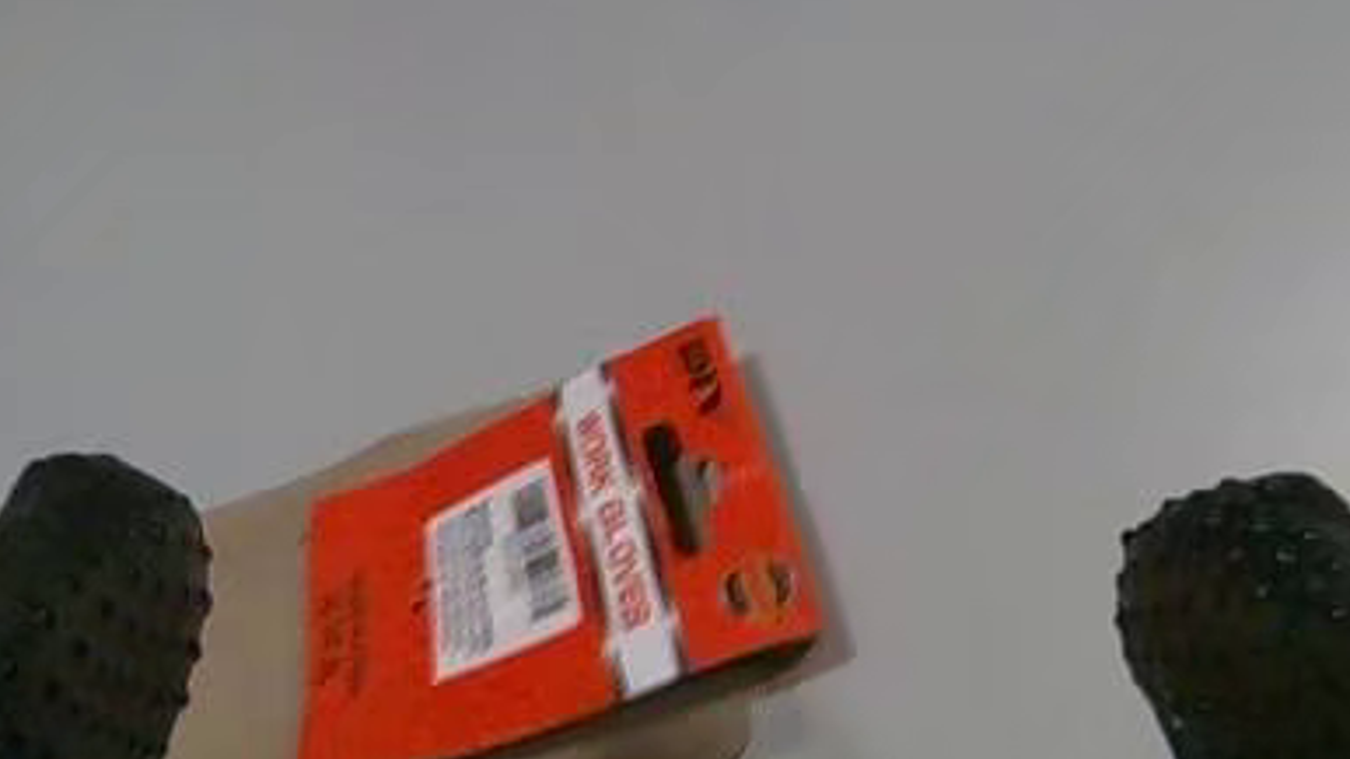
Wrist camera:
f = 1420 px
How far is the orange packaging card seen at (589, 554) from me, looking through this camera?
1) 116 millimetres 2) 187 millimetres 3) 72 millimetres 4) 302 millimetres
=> 2
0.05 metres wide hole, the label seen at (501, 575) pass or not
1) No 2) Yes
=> 2
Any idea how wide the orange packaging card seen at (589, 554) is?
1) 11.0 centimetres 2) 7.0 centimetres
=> 2
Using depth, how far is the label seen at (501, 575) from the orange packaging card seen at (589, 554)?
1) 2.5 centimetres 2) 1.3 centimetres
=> 2
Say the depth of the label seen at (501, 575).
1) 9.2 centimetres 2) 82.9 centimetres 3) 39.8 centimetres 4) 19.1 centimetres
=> 4
